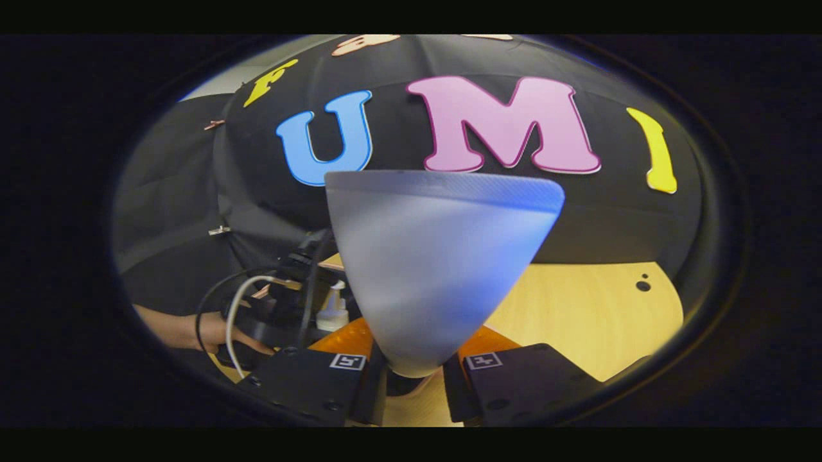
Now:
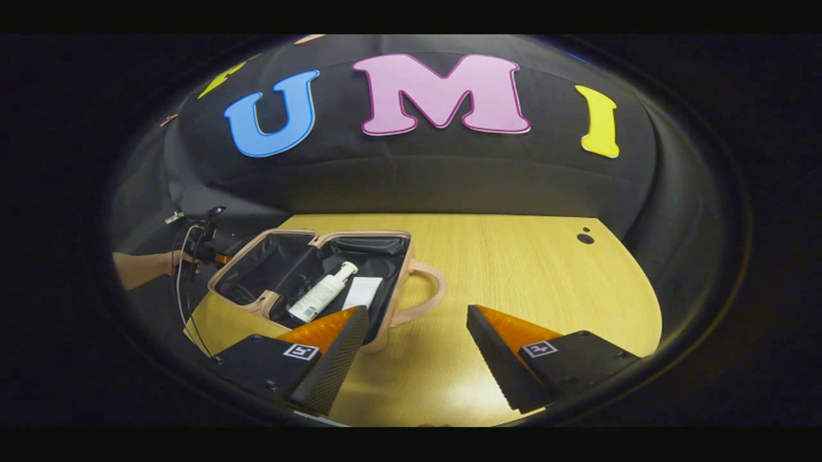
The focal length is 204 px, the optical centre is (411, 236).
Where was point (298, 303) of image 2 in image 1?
hidden
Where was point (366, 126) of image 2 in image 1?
[429, 162]
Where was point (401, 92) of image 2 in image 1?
[463, 123]
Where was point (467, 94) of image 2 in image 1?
[534, 125]
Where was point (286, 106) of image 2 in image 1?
[341, 131]
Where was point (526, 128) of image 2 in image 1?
[597, 167]
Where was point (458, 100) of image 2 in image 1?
[526, 133]
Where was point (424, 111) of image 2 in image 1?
[491, 147]
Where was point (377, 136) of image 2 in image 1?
[441, 174]
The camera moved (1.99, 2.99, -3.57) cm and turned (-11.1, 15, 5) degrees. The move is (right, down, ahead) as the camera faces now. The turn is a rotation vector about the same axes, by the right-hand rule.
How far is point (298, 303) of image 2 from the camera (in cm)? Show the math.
Match in image 1: hidden, so can't triangulate
Estimated depth ≈ 29.4 cm
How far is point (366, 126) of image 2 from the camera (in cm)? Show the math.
Match in image 1: (429, 162)
Lens distortion: too large to triangulate
Estimated depth ≈ 38.5 cm
